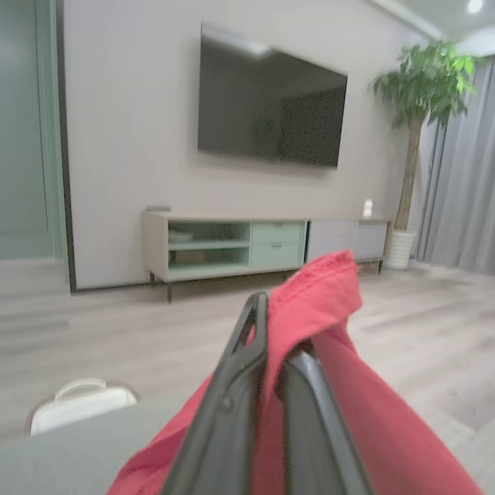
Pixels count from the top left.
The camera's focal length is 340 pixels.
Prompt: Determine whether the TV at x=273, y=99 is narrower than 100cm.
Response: yes

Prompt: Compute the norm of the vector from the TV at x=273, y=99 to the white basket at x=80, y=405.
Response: about 213.6cm

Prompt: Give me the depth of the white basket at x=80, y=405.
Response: about 84.5cm

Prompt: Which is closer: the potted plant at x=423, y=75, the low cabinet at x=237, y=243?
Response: the low cabinet

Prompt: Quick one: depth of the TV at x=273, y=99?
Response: about 226.6cm

